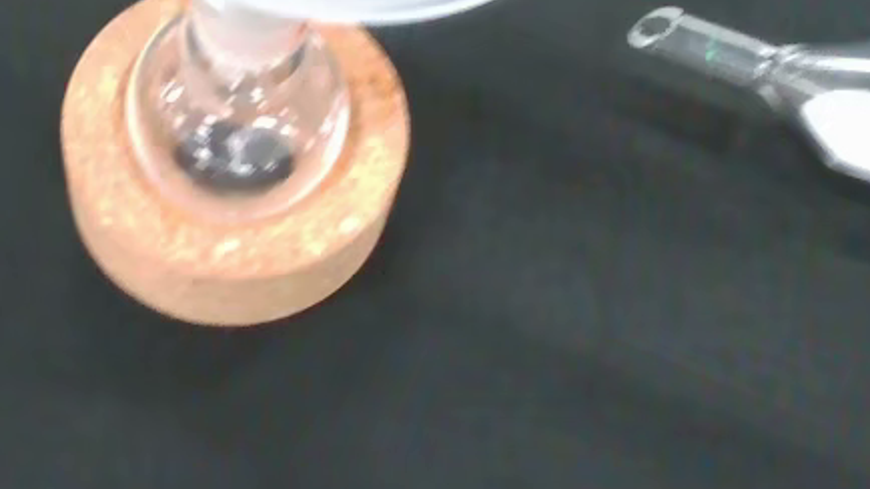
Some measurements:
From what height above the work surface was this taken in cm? It's 27 centimetres up.
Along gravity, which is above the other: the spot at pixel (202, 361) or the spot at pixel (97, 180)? The spot at pixel (97, 180) is higher.
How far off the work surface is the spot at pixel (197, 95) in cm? Its height is 5 centimetres.
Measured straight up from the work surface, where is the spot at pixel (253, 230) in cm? Its height is 3 centimetres.
